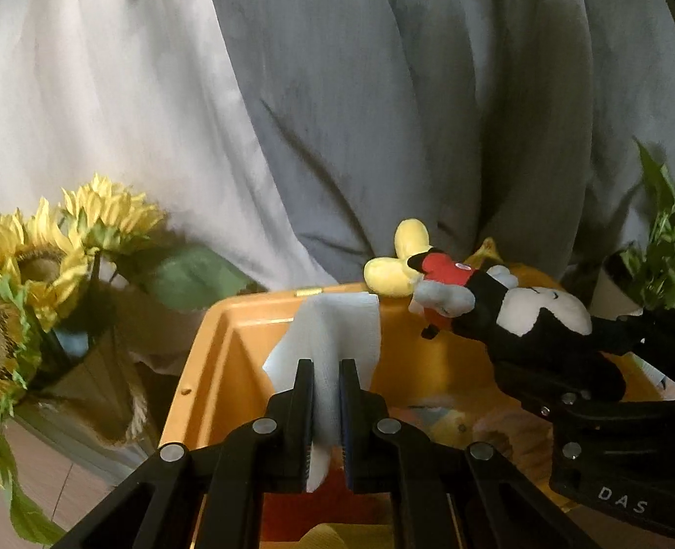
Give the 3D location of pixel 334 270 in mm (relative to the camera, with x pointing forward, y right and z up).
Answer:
(353, -3, 5)

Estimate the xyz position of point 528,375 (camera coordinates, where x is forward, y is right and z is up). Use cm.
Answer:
(11.0, 8.6, -4.4)

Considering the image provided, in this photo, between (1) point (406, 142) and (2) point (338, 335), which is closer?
(2) point (338, 335)

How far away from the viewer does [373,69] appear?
174mm

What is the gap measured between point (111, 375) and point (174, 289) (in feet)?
0.269

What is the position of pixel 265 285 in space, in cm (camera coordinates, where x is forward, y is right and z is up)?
(28.7, -7.0, -1.0)

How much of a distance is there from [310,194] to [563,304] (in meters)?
0.250

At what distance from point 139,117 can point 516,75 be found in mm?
326

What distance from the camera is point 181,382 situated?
0.148m

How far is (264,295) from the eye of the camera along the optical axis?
0.230 meters

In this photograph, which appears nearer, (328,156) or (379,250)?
(328,156)

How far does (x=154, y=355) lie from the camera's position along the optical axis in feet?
1.016

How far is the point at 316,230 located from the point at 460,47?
9.36 inches

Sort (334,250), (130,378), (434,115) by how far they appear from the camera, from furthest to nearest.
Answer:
(334,250), (434,115), (130,378)

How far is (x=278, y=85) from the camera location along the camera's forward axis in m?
0.216

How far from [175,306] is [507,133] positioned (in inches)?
12.89

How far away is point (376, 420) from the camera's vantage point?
0.080m

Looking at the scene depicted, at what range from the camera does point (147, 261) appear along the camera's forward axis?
0.212m

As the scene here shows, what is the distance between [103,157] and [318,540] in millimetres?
317

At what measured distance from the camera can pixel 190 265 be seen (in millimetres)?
224

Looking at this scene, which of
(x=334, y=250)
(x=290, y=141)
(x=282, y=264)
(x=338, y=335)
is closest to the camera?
(x=338, y=335)

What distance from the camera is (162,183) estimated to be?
210 millimetres

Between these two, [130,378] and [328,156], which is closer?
[130,378]
